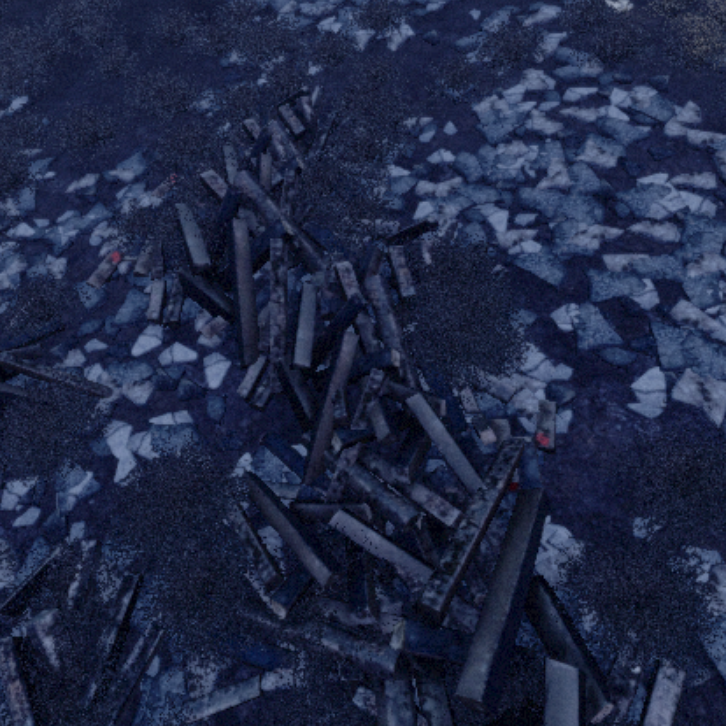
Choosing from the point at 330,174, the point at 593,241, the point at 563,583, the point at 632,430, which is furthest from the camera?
the point at 330,174

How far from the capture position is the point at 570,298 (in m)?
6.69

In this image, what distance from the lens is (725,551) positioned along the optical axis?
519cm

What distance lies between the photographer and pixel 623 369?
6.17 m

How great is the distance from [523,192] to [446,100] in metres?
2.39

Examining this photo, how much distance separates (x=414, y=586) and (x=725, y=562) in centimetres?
266

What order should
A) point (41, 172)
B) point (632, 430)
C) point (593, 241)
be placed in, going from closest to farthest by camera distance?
point (632, 430) < point (593, 241) < point (41, 172)

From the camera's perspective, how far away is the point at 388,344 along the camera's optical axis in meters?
6.18

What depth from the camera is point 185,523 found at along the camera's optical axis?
17.4ft

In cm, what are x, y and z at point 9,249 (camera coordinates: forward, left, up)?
(783, 527, 169)

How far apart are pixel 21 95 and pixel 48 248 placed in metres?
4.22

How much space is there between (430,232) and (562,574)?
4261 millimetres

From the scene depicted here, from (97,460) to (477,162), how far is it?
246 inches

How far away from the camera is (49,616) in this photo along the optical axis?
15.7 feet

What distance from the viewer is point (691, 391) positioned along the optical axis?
232 inches

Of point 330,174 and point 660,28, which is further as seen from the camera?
point 660,28

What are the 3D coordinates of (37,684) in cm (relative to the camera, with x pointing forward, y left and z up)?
(469, 286, -282)

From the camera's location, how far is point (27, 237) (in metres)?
7.98

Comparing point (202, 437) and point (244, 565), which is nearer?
point (244, 565)

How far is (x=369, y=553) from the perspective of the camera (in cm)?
515

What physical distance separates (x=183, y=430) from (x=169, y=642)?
2105mm

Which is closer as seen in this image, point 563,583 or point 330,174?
point 563,583

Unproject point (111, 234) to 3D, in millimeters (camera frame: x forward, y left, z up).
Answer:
(7788, 3671, 1876)
